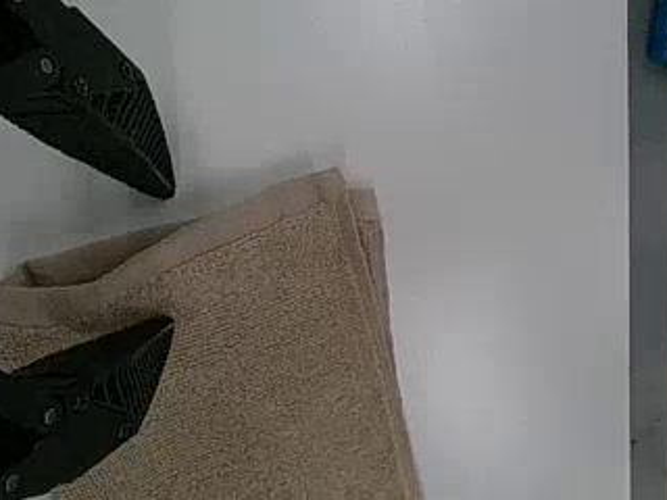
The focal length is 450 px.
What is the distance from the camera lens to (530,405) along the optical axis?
0.312 m

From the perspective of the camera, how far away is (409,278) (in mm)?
249

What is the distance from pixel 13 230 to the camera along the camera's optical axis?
6.64 inches

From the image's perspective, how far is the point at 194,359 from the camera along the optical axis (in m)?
0.197

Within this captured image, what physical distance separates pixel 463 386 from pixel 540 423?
8.6 centimetres

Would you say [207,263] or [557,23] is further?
[557,23]

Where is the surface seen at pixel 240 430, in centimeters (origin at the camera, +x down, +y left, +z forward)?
(8.6, 4.4, 21.5)

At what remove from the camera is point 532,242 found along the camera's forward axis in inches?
11.22

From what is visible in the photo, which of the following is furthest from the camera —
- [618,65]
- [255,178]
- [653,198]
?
[653,198]

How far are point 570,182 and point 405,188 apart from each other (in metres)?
0.127

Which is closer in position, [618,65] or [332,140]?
[332,140]

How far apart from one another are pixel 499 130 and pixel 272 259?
15.4cm

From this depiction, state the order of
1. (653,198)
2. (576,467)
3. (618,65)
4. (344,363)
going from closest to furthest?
(344,363) < (618,65) < (576,467) < (653,198)

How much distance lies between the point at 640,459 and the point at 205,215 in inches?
94.70

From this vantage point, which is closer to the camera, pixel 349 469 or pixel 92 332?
pixel 92 332

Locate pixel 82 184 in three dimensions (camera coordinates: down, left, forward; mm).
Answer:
(-26, 98, 175)

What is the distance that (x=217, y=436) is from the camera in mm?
210

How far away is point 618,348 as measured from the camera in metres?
0.343

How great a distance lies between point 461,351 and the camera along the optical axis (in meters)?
0.276

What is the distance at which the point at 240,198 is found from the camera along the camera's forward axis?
203mm

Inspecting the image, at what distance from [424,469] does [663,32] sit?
5.711 ft

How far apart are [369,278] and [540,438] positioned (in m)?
0.206

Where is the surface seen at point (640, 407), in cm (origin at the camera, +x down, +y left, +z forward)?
(65.5, -127.9, 185.4)
